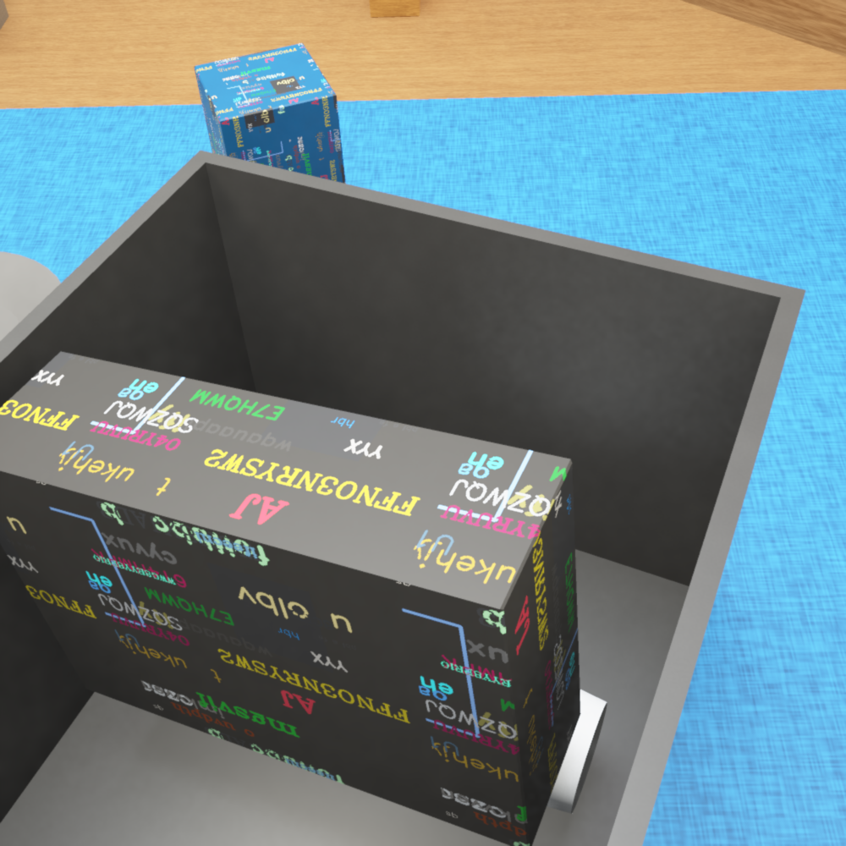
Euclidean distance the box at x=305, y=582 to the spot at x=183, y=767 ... 0.240 meters
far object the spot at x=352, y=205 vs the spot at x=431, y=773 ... the spot at x=352, y=205
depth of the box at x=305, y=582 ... 0.335 meters
